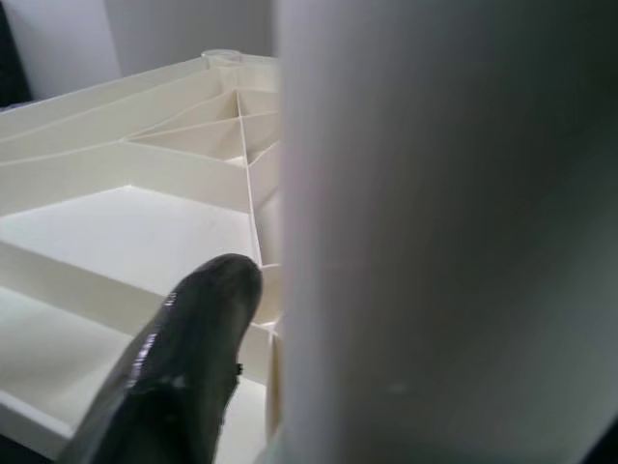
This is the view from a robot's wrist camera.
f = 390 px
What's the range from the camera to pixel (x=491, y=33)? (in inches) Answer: It's roughly 2.3 in from the lens.
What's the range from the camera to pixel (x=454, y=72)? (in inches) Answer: It's roughly 2.4 in from the lens.
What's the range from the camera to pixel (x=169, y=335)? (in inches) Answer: It's roughly 2.5 in from the lens.
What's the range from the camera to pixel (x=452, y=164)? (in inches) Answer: It's roughly 2.5 in from the lens.
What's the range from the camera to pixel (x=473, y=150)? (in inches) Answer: It's roughly 2.4 in from the lens.
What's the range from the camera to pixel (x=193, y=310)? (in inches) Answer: It's roughly 2.8 in from the lens.
